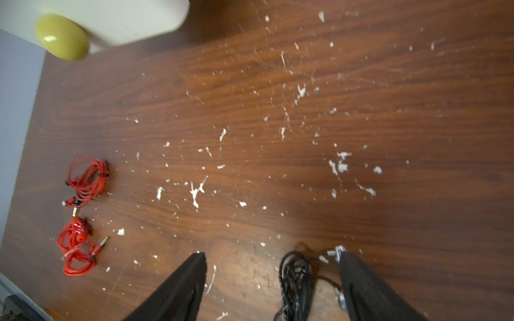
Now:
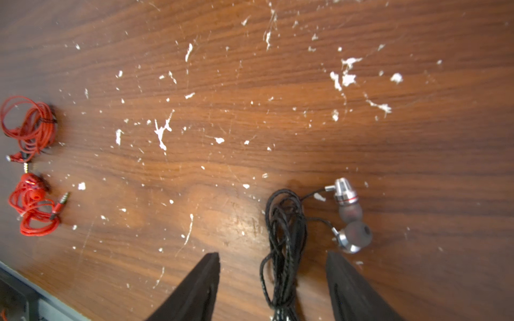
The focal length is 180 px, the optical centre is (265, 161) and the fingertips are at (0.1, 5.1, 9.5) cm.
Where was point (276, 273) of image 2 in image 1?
out of view
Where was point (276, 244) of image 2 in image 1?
[287, 300]
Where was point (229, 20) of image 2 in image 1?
[255, 116]
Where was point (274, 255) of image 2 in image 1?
[286, 310]
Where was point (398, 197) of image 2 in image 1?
[387, 265]
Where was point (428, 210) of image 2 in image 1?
[412, 278]
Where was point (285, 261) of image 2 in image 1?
[295, 317]
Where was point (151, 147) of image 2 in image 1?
[185, 204]
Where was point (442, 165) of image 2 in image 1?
[418, 241]
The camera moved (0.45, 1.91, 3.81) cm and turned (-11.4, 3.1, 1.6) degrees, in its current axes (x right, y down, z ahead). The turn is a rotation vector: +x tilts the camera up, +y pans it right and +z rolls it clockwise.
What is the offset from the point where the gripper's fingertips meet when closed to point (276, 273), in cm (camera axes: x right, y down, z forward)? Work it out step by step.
In image 1: out of view, so can't triangulate
Depth ~ 10.8 cm
Right of the camera ~ 0.6 cm
Down from the camera ~ 6.3 cm
Offset = (right, down, depth) - fingertips = (0.6, 6.3, 10.8) - (0.1, 5.1, 9.5) = (0.5, 1.2, 1.3) cm
Between the fingers? maybe
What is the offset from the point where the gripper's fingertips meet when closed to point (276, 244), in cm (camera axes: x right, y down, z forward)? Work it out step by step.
In image 1: (287, 300)
Lens distortion: small
With the camera's turn undone = (287, 300) rotated by (11.4, -3.1, -1.6) degrees = (278, 249)
Parallax in y = 249 - 244 = 5 px, too small to triangulate
Depth ~ 10.9 cm
Right of the camera ~ 0.6 cm
Down from the camera ~ 4.7 cm
Offset = (right, down, depth) - fingertips = (0.6, 4.7, 10.9) - (0.1, 5.1, 9.5) = (0.5, -0.4, 1.4) cm
Between the fingers? maybe
